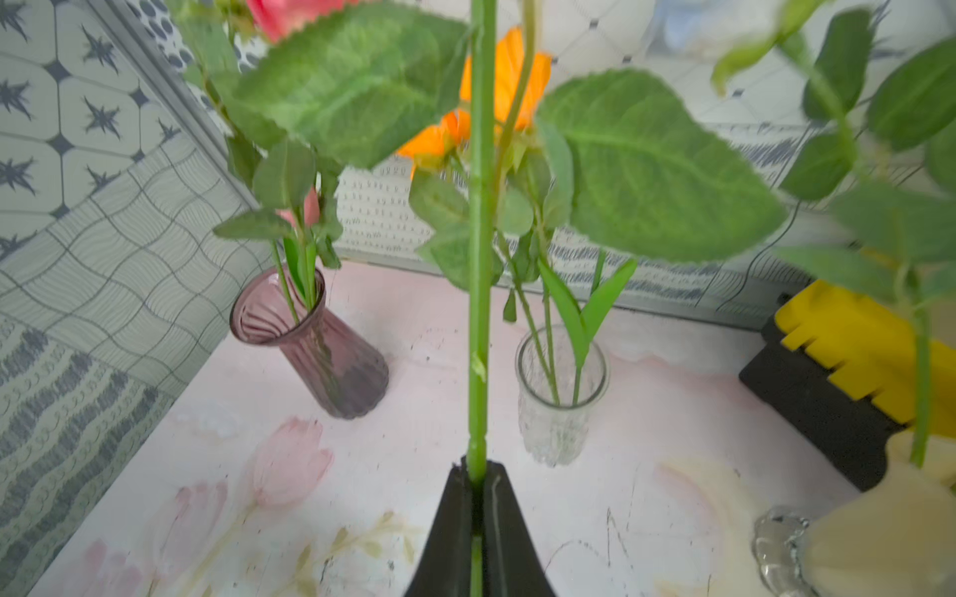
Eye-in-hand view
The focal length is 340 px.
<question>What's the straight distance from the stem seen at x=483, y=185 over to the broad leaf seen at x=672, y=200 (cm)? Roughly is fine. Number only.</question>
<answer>4</answer>
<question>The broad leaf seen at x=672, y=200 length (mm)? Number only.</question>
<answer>44</answer>
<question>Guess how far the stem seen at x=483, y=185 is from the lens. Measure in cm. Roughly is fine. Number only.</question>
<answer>7</answer>
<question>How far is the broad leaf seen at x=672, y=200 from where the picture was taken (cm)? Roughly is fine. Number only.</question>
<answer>6</answer>
